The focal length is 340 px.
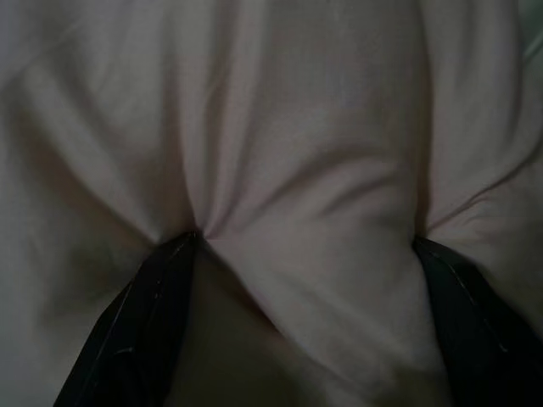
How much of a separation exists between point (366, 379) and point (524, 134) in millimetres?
84

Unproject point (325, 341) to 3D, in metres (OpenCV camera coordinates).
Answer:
(0.014, 0.036, 0.086)

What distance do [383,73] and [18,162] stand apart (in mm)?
93

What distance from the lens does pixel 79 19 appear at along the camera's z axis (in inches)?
3.38

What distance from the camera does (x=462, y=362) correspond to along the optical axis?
0.257 feet

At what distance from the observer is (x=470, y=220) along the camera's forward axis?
0.101 metres

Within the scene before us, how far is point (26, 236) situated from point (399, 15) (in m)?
0.108

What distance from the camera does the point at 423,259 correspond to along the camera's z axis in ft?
0.318

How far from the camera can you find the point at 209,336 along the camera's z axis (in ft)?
0.307

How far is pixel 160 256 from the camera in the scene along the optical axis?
0.088 metres

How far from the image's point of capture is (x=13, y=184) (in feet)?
0.272

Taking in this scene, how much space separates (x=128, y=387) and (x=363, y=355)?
5.3 cm

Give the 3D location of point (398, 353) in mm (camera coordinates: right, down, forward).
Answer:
(31, 38, 84)

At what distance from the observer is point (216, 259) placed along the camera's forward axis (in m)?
0.105

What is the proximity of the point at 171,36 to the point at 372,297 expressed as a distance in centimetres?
8.1

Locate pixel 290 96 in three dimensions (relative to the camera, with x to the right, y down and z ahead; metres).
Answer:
(0.005, -0.025, 0.086)

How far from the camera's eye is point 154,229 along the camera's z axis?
0.096m
